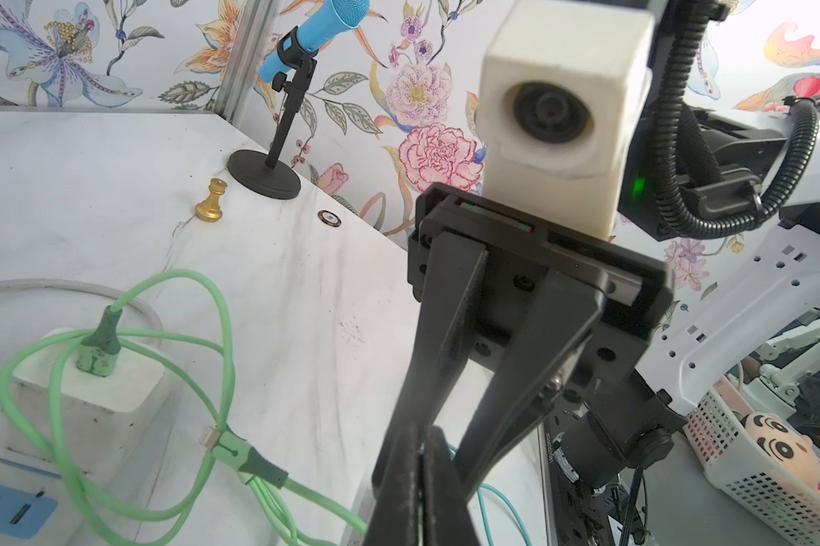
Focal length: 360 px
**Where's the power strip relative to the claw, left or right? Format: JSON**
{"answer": "left"}

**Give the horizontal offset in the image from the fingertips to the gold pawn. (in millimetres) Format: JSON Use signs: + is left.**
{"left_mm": 257}

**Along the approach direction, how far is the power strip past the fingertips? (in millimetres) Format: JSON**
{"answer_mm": 29}

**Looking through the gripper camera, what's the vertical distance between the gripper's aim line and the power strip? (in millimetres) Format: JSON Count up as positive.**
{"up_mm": -87}

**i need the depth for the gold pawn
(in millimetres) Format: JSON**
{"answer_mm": 432}

